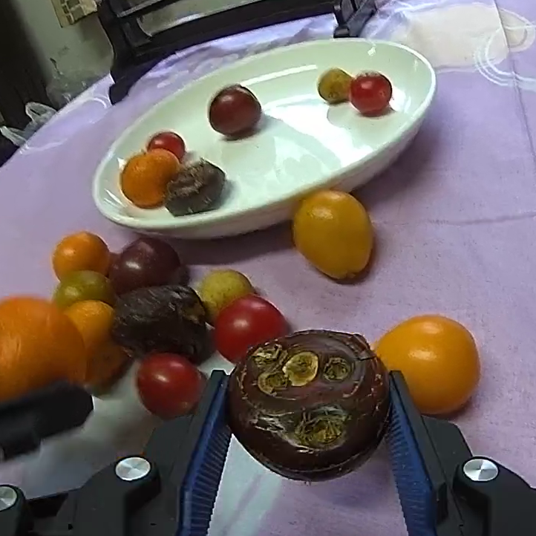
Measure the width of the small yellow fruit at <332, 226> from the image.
4.2 cm

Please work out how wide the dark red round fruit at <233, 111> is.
3.9 cm

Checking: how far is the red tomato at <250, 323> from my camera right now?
18.6 cm

